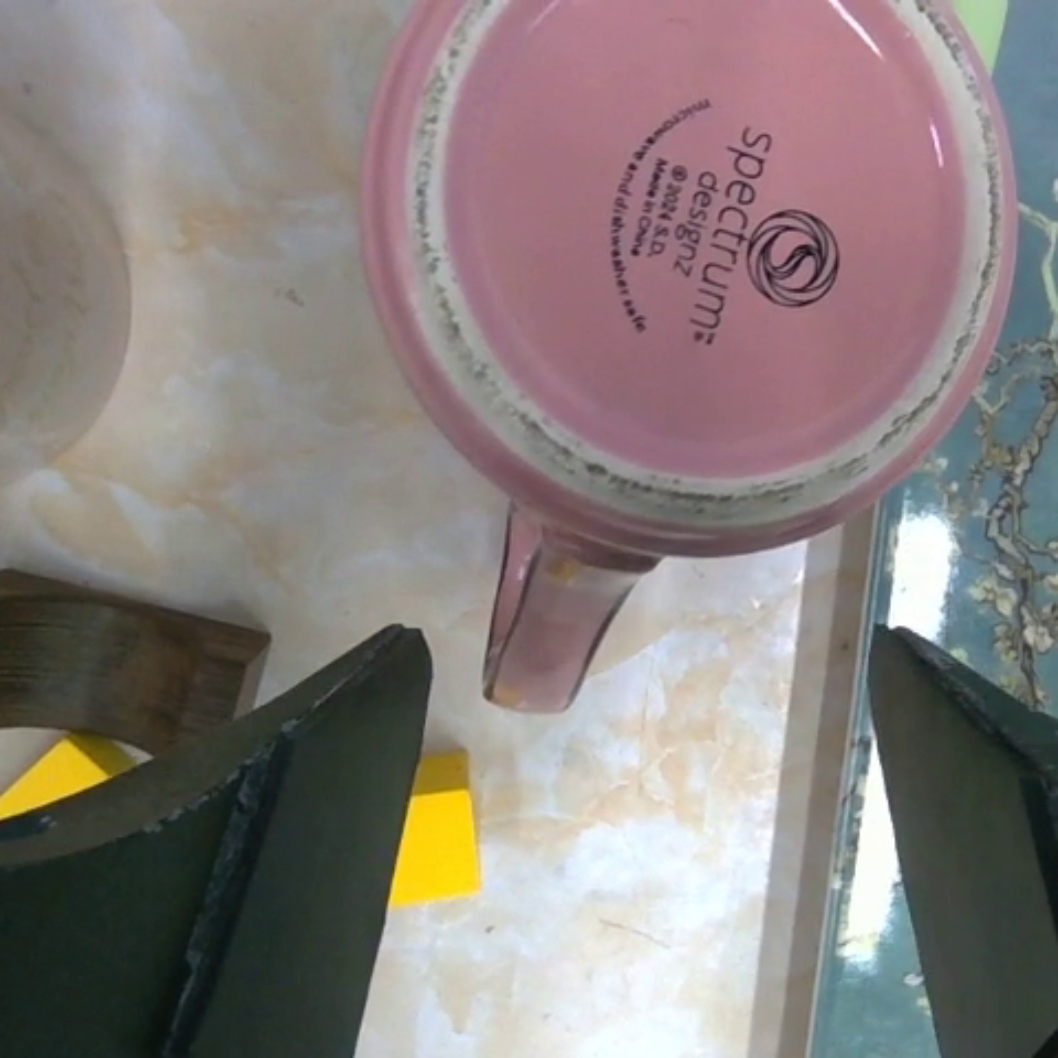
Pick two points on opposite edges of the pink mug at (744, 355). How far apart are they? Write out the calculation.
Physical span: about 7.5 cm
Edge pixels: (397, 355), (988, 355)
Span in the image = 988 - 397 = 591 px
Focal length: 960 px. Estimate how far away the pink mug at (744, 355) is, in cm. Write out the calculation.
Depth = focal length * physical span / span in the image = 960 * 7.5 / 591 = 12.2 cm
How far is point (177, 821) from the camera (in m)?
0.075
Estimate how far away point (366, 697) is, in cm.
11.7
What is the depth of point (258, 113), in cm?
21.0
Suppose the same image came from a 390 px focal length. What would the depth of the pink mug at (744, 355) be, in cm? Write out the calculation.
Depth = focal length * physical span / span in the image = 390 * 7.5 / 591 = 4.9 cm
